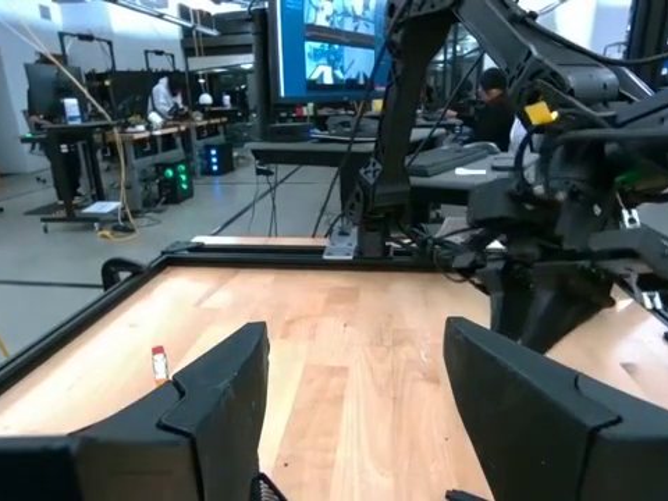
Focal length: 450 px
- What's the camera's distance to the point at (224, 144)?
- 5542 mm
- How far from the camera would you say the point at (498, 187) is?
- 350 mm
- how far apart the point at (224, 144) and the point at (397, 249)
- 5165 mm
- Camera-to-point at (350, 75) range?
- 1508 mm
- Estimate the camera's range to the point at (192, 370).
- 76 mm
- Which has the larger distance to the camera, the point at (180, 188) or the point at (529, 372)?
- the point at (180, 188)
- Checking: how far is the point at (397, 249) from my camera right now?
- 769 mm
